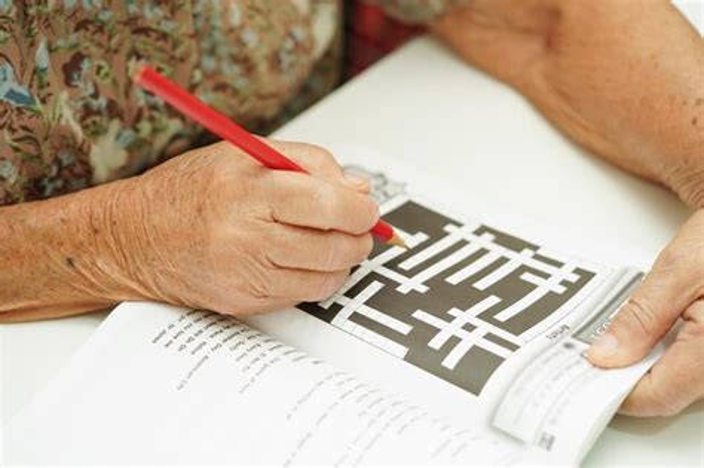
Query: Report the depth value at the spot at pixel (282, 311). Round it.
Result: approximately 79 centimeters
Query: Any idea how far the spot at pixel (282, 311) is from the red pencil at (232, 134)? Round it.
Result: approximately 12 centimeters
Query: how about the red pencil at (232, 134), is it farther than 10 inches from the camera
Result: yep
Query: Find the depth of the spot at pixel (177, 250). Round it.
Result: approximately 77 centimeters
